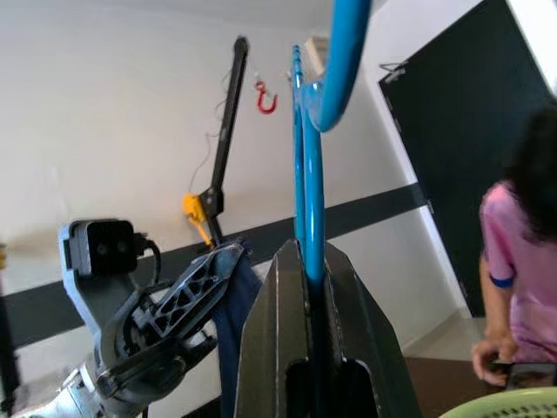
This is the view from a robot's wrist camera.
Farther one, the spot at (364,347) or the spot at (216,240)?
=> The farther one is the spot at (216,240).
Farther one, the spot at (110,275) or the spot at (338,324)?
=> The farther one is the spot at (110,275).
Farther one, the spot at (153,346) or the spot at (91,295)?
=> The farther one is the spot at (91,295).
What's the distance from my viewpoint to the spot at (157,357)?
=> The camera is 19.6 cm from the spot at (157,357).
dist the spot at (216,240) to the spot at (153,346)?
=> Straight line: 63.4 cm.
